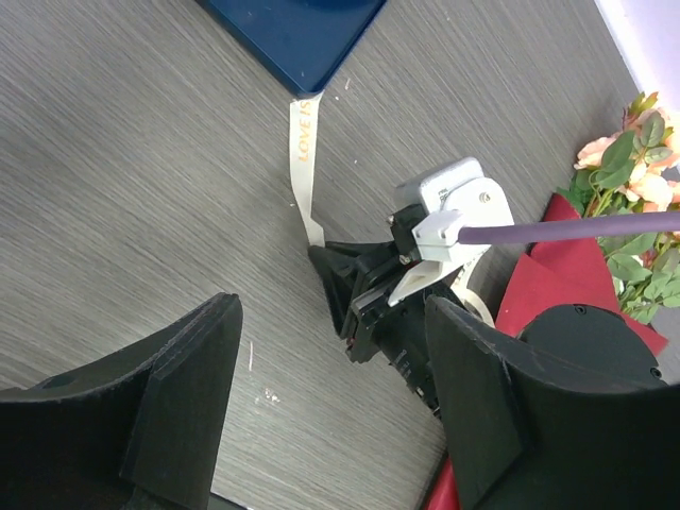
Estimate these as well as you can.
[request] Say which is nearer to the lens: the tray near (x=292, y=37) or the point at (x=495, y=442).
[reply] point at (x=495, y=442)
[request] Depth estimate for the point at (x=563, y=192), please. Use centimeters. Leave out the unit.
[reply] 51
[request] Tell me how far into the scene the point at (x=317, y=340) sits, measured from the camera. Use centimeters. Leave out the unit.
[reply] 36
